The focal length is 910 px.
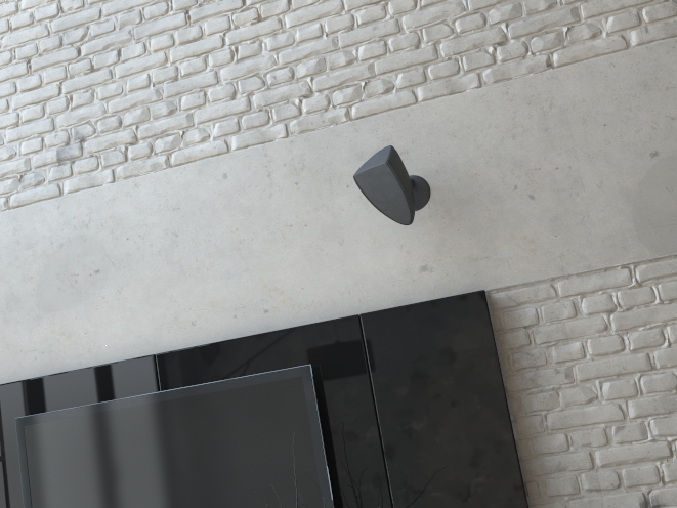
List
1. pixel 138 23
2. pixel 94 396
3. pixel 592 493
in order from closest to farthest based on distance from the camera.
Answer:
pixel 592 493 < pixel 94 396 < pixel 138 23

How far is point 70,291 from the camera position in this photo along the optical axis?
3.93 metres

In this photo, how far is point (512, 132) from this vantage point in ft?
11.4

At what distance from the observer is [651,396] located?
324cm

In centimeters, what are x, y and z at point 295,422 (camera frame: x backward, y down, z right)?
(-341, 63, -16)

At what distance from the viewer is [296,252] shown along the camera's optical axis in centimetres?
366

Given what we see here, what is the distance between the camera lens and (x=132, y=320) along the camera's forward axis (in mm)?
3827

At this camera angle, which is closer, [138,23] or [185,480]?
[185,480]

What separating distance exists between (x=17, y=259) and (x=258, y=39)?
4.78ft

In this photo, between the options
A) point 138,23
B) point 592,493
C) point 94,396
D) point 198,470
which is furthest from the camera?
point 138,23

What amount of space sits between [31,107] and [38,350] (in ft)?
3.67

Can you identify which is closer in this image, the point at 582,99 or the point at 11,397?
the point at 582,99

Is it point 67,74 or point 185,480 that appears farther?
point 67,74

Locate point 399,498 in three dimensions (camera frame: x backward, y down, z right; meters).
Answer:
(-3.34, 0.89, 0.22)

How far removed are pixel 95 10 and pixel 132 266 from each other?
120 cm

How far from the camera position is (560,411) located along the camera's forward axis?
3.32 meters

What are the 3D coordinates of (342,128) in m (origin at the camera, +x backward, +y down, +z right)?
(-3.67, -0.51, 0.02)

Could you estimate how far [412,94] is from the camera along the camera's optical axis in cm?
361

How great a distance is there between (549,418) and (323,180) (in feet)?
4.14

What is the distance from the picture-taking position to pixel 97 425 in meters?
3.64

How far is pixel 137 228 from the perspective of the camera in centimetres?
387

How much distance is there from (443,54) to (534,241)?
0.83 m

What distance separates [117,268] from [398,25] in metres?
1.57
